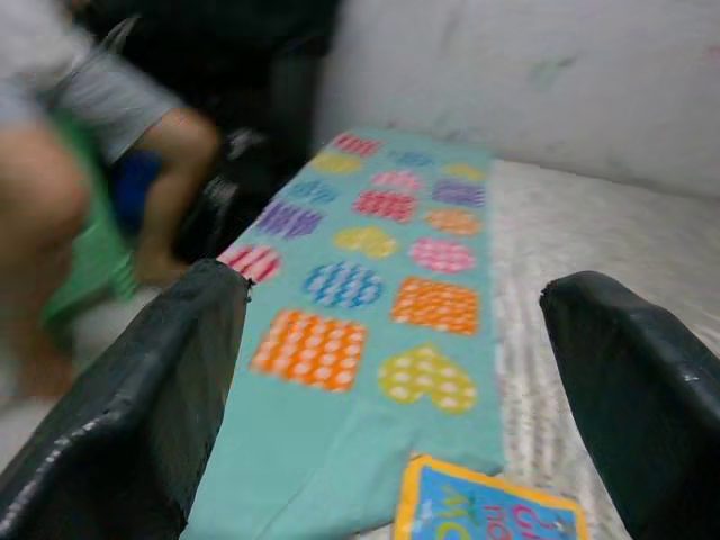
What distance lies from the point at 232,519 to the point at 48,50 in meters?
0.889

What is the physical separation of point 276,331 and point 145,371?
56.4 centimetres

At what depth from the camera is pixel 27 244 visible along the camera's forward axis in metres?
0.762

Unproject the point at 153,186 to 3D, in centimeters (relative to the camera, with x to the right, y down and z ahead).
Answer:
(-48.0, -18.8, 106.5)

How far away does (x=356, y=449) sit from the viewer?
0.471 metres

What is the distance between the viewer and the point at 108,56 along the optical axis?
0.958 meters

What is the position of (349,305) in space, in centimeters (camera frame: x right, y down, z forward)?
(-1.4, 5.8, 68.4)

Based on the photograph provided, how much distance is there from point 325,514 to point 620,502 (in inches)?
15.16

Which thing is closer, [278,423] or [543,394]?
[278,423]

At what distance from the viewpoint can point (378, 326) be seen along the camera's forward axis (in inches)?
25.65

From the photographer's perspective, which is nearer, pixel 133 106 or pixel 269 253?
pixel 269 253

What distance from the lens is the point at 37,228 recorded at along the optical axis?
2.496 feet

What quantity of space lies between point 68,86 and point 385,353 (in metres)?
0.824

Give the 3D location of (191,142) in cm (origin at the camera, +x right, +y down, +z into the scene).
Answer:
(-36.9, -27.5, 100.7)

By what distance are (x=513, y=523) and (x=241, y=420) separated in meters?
0.287

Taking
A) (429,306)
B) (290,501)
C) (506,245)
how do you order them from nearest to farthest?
(290,501)
(429,306)
(506,245)

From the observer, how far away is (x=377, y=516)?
41.3 centimetres

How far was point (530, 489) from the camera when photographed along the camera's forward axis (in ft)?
1.509

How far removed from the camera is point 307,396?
1.727 ft

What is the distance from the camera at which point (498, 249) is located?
35.39 inches

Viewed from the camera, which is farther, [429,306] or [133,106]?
[133,106]

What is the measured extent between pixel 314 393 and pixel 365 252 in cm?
34.2

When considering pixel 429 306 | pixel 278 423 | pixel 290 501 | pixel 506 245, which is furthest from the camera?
pixel 506 245
